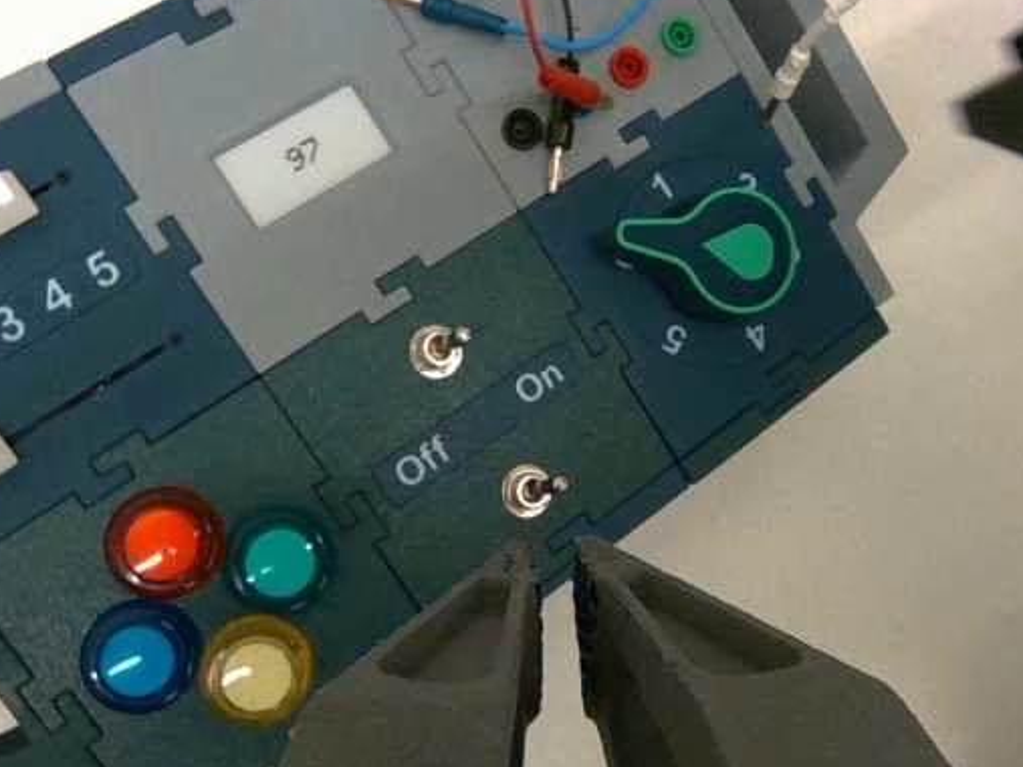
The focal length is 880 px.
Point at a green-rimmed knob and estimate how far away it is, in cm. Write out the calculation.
Pixel: (717, 253)
Endpoints: (654, 278), (794, 234)
Apparent span = sqrt((794 - 654)^2 + (278 - 234)^2) = 147 px
Actual span ≈ 5.0 cm
Distance = focal length * actual span / apparent span = 880 * 5.0 / 147 = 29.9 cm
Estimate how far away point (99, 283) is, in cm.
25.6
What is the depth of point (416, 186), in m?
0.283
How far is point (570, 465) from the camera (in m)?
0.294
